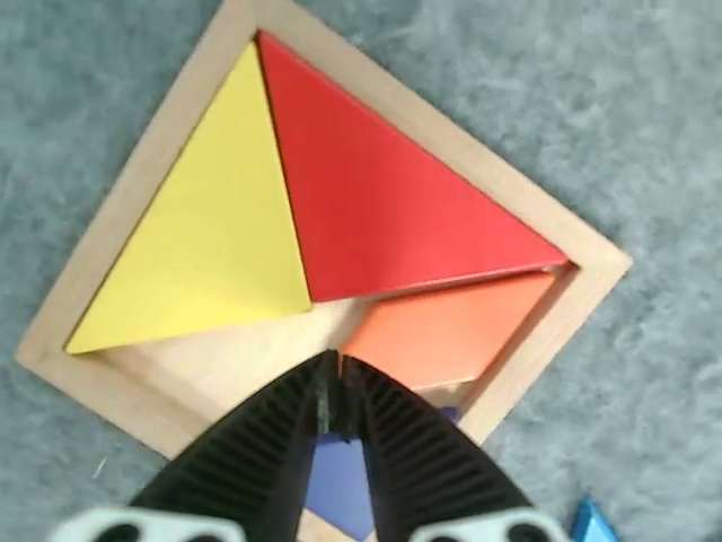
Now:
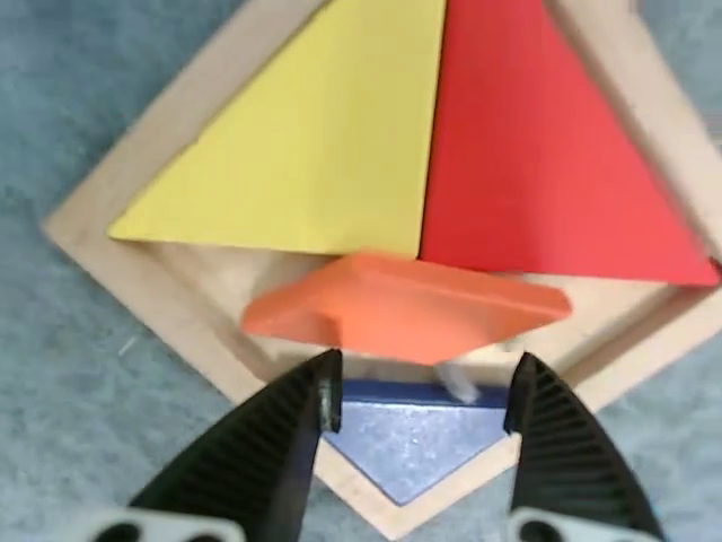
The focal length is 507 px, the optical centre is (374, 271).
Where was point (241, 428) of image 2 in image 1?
on the gripper
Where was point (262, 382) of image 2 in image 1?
hidden
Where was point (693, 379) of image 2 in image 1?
[585, 379]
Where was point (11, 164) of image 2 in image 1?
out of view
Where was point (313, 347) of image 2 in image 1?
hidden
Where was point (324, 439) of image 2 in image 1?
hidden
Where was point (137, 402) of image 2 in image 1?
hidden
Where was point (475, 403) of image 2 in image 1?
hidden
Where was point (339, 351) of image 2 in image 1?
on the gripper
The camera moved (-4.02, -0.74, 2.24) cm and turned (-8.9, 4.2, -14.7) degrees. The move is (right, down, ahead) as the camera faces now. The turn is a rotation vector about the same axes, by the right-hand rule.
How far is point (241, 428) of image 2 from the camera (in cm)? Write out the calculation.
In image 1: it moves with the camera, so can't triangulate
Depth by eye ≈ 9.3 cm
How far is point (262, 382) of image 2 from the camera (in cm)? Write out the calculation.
In image 1: hidden, so can't triangulate
Depth by eye ≈ 12.7 cm
